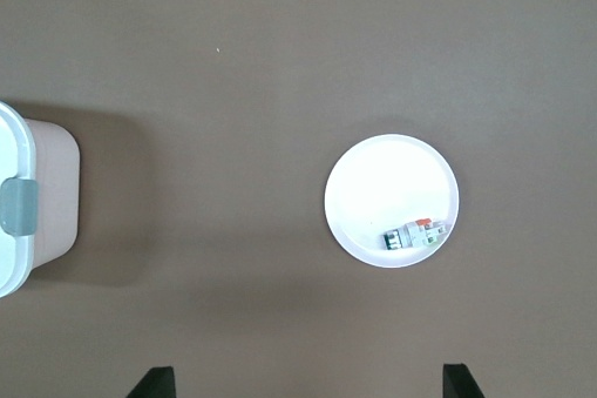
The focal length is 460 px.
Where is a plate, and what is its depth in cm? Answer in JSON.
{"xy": [389, 182], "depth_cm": 63.9}
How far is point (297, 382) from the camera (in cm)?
68.3
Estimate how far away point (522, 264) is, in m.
0.64
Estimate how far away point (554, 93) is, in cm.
61.5
